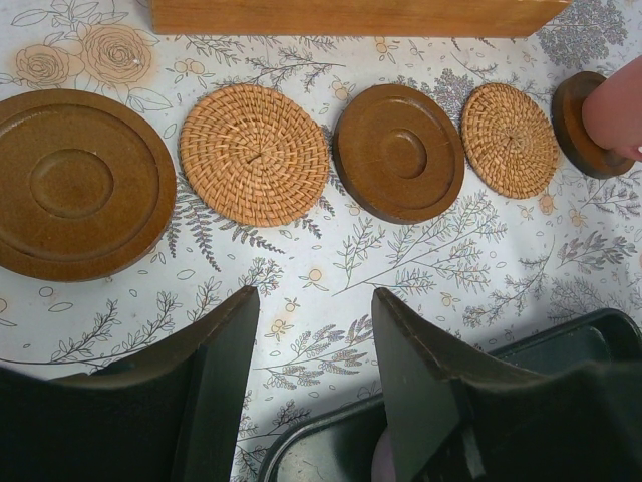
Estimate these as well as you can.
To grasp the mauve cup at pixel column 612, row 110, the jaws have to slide right.
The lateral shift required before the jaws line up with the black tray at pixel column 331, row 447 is 9 mm right.
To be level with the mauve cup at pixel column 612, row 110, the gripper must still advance 230 mm.
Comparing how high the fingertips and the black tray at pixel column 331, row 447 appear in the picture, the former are higher.
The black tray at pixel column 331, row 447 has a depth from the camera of 246 mm.
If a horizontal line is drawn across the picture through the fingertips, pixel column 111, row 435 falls below it.
